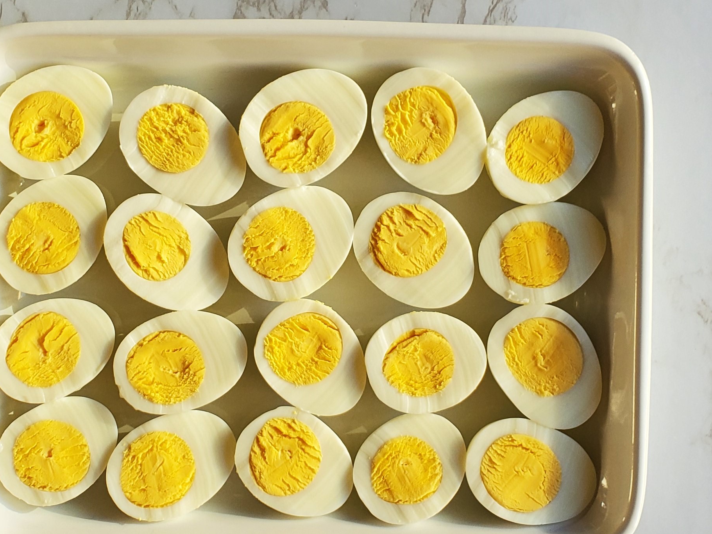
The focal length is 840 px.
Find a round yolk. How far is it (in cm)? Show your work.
Position in the image: (165, 367)
Endpoints: (127, 367), (204, 367)
Apparent span = 204 − 127 = 77 px
Real span ≈ 3.6 cm
Distance from the camera = focal length × real span / apparent span = 840 × 3.6 / 77 = 39.3 cm
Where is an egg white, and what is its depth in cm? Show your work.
Position in the image: (569, 471)
Endpoints: (468, 447), (594, 492)
Apparent span = √((594 − 468)² + (492 − 447)²) = 134 px
Real span ≈ 6.1 cm
Distance from the camera = focal length × real span / apparent span = 840 × 6.1 / 134 = 38.2 cm
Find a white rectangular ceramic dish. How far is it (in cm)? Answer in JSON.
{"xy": [351, 293], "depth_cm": 40.8}
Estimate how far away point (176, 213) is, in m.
0.388
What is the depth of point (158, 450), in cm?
38.6
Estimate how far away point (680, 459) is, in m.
0.417
